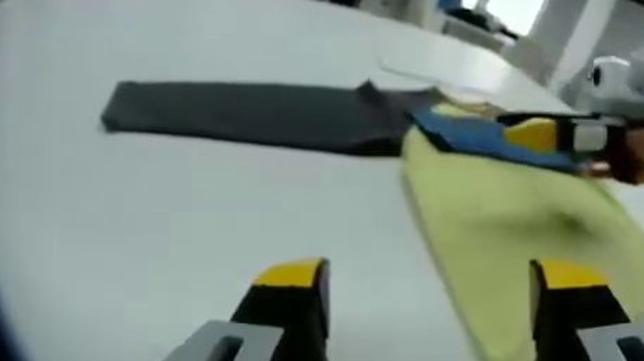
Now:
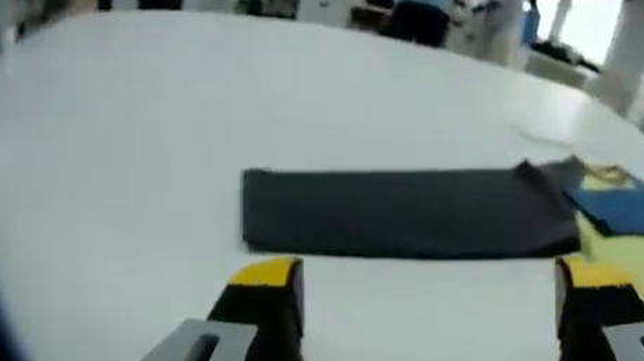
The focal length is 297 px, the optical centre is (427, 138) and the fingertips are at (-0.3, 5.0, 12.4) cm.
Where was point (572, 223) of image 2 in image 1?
[397, 132]
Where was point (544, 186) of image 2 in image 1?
[381, 103]
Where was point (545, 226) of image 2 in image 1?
[367, 130]
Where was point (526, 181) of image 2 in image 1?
[364, 98]
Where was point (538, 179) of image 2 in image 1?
[377, 97]
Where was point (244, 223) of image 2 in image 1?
[107, 113]
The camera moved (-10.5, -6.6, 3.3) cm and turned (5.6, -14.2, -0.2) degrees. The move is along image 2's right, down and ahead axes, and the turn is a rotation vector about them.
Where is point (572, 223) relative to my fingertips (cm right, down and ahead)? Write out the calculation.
In image 1: (397, 132)
Lens distortion: too large to triangulate
Estimated depth: about 28.0 cm
Right of the camera: about 15.5 cm
Down from the camera: about 9.1 cm
Offset = (right, down, depth) - fingertips = (15.5, 9.1, 28.0) - (-0.3, 5.0, 12.4) = (15.8, 4.1, 15.6) cm
Between the fingers? no
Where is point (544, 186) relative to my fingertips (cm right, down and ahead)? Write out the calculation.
In image 1: (381, 103)
Lens distortion: too large to triangulate
Estimated depth: about 34.4 cm
Right of the camera: about 14.5 cm
Down from the camera: about 5.9 cm
Offset = (right, down, depth) - fingertips = (14.5, 5.9, 34.4) - (-0.3, 5.0, 12.4) = (14.8, 0.9, 22.0) cm
Between the fingers? no
